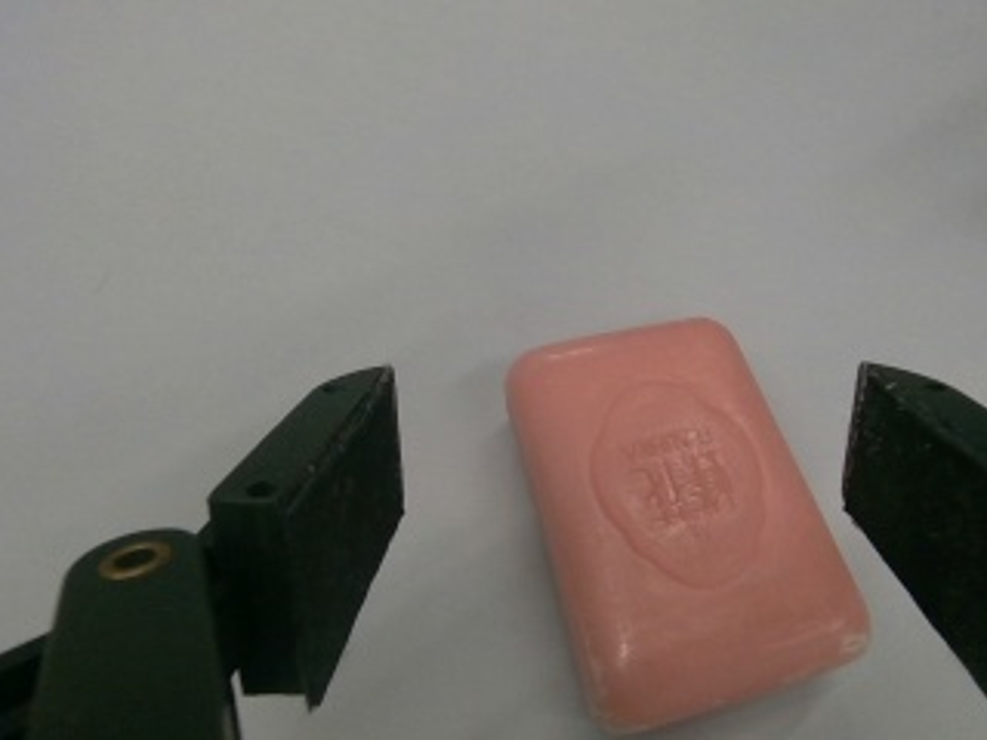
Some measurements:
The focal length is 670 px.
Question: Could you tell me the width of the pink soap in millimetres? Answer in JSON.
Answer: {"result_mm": 51}

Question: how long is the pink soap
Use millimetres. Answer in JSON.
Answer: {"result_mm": 74}

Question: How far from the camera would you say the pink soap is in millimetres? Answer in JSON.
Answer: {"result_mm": 116}

